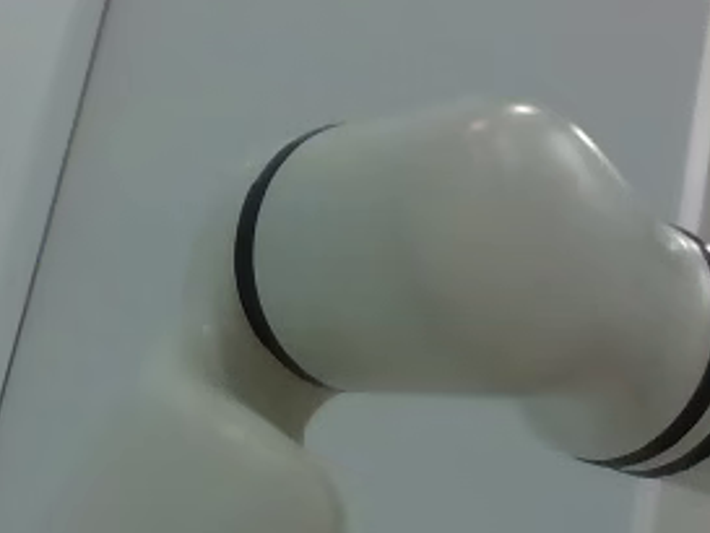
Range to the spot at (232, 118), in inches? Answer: Roughly 38.5in from the viewpoint.
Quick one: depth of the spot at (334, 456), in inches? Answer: I'd say 35.0in.
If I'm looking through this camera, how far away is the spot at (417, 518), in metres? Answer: 0.868m from the camera.
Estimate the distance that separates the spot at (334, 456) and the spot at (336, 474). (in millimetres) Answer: I get 11mm.
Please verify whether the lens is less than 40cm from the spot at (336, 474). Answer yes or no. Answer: no
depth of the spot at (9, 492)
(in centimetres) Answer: 91.1cm, roughly.
